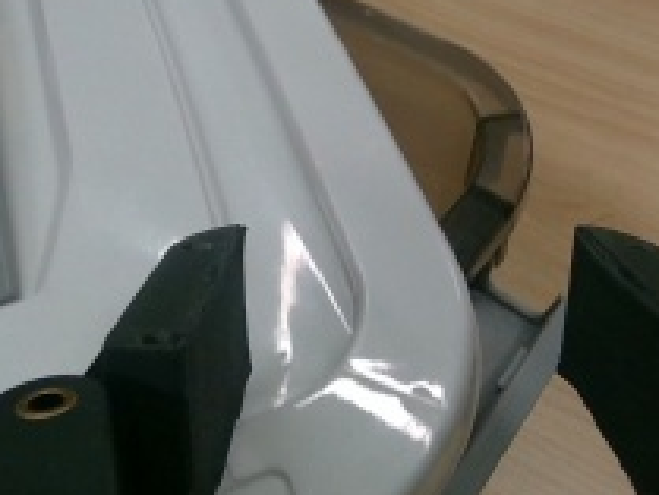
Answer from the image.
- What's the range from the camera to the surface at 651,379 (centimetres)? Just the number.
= 7.6
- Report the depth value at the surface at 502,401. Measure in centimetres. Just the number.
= 13.0
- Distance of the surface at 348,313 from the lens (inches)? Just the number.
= 4.0
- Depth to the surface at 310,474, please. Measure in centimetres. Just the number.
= 8.8
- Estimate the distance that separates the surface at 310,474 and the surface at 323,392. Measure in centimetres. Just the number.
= 1.1
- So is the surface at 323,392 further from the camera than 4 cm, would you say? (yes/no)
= yes
